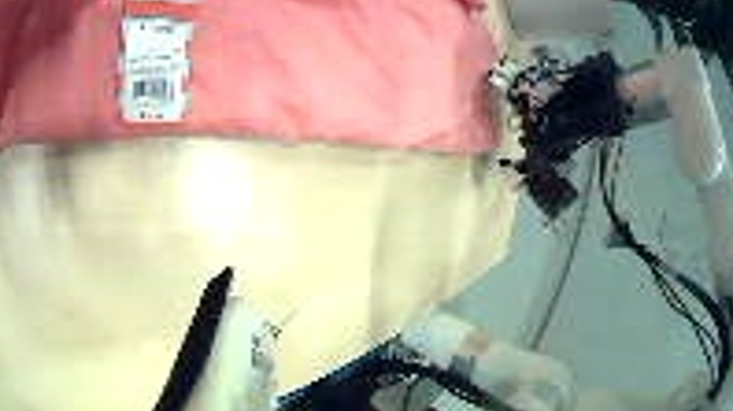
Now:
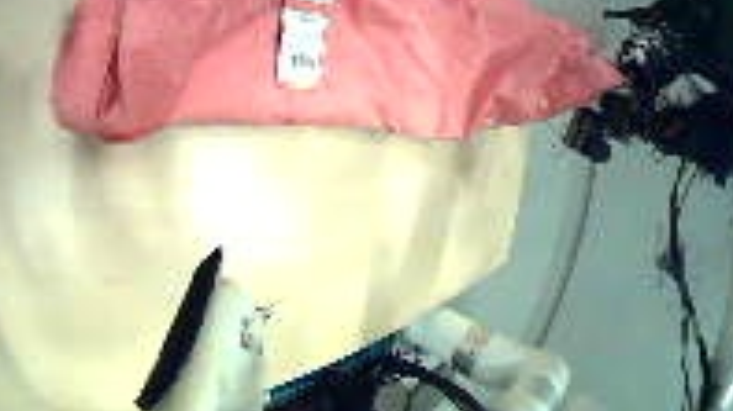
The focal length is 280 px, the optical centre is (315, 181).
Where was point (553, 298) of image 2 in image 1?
[552, 291]
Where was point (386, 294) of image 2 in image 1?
[381, 302]
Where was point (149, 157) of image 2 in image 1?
[109, 175]
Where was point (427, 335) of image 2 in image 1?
[424, 339]
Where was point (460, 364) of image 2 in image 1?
[459, 369]
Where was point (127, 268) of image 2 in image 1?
[97, 294]
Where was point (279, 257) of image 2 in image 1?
[262, 274]
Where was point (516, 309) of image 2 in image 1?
[512, 310]
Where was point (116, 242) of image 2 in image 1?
[83, 268]
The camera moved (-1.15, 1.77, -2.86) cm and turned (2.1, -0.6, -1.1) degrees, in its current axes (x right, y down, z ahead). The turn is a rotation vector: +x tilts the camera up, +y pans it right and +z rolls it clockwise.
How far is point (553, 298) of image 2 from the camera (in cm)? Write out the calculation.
Match in image 1: (552, 291)
Lens distortion: too large to triangulate
Depth ≈ 88.3 cm
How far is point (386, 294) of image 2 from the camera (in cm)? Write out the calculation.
Match in image 1: (381, 302)
Lens distortion: too large to triangulate
Depth ≈ 38.4 cm
